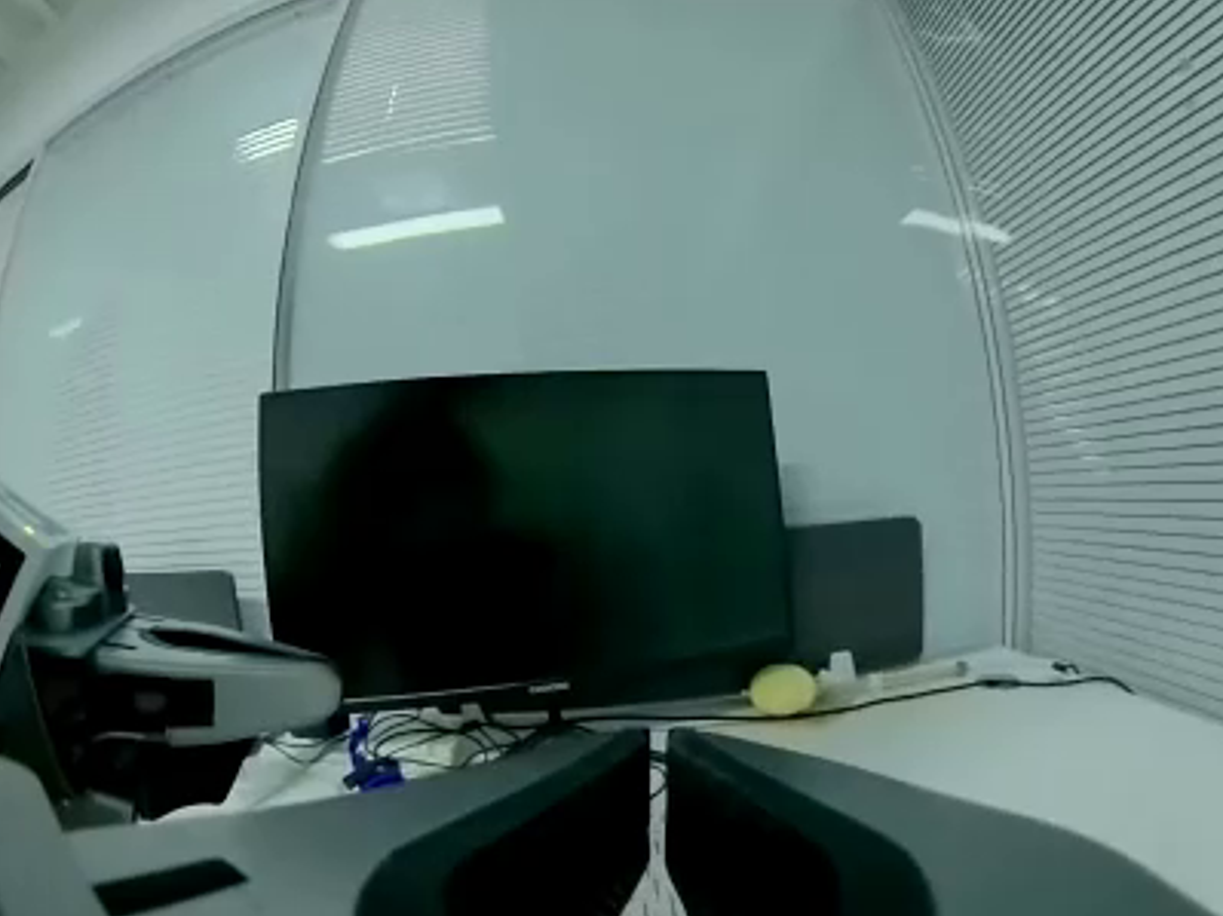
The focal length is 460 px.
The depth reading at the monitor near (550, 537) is 50.5 cm.
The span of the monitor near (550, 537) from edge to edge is 38.0 cm.
